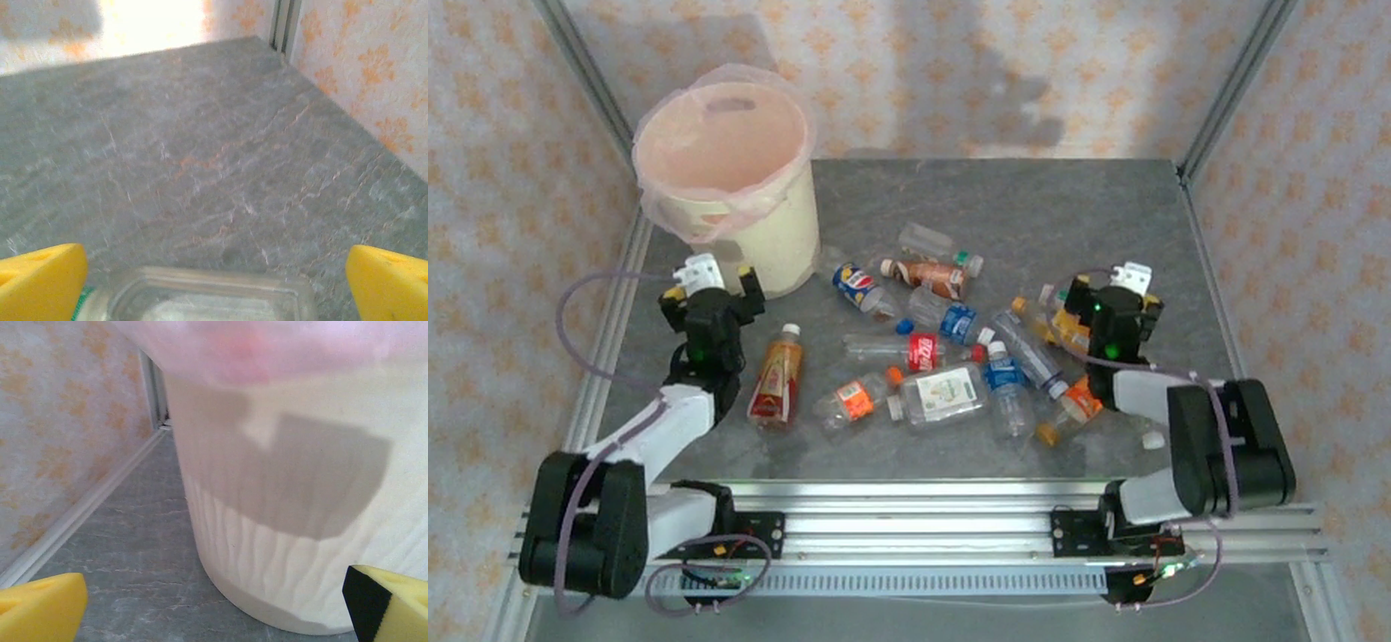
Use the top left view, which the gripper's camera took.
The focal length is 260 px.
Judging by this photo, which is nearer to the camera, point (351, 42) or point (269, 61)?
point (351, 42)

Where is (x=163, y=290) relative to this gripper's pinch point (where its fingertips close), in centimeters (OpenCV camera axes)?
(-2.6, 3.0, 3.5)

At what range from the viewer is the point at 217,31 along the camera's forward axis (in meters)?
0.45

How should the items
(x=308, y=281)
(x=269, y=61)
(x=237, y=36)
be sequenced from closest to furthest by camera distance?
(x=308, y=281) → (x=269, y=61) → (x=237, y=36)

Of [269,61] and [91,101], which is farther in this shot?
[269,61]

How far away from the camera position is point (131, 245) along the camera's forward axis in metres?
0.20

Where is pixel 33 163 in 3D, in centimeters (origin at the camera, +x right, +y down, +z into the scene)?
(-18.4, 0.6, 25.9)

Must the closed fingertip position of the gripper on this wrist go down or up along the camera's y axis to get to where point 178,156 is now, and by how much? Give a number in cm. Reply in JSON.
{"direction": "up", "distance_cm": 3.7}

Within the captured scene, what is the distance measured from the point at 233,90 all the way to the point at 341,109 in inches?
5.40

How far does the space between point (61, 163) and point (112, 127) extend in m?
0.07

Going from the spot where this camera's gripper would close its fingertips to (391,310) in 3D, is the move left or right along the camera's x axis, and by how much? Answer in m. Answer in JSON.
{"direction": "right", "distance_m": 0.049}

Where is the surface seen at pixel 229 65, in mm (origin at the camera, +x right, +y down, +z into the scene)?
(20, -140, 396)

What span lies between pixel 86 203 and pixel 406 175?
0.975 feet

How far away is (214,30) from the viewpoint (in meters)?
0.45

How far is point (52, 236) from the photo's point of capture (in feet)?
0.67

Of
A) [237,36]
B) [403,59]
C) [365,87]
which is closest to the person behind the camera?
[403,59]

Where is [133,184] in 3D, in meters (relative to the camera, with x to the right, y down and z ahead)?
(-0.077, 0.024, 0.241)

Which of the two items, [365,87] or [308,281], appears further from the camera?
[365,87]

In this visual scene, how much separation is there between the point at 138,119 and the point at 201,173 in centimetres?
11.2

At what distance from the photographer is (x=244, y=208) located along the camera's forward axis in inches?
8.79

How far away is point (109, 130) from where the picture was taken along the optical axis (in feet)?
0.96

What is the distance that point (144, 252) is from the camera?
197 millimetres

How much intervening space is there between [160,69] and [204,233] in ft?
0.90

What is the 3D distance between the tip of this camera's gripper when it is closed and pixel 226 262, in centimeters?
10.7

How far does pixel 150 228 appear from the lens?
0.692 ft

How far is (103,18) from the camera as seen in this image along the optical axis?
1.240ft
